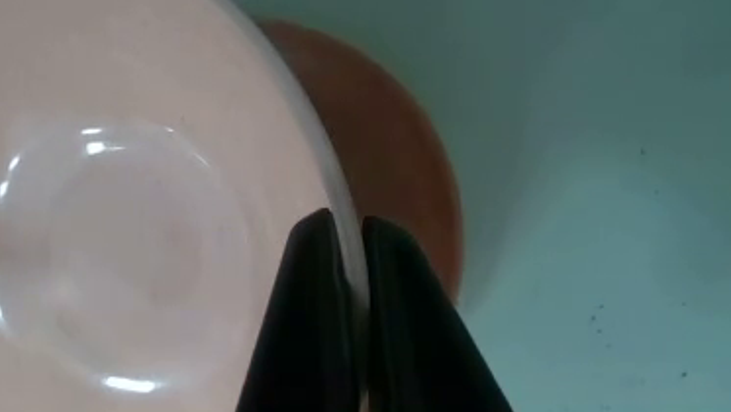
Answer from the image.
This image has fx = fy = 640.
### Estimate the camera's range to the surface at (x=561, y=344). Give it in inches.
7.3 in.

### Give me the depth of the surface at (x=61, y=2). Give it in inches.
It's about 5.6 in away.

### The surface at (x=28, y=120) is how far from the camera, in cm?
The surface at (x=28, y=120) sits about 16.9 cm away.

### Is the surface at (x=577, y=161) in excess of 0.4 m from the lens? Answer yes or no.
no

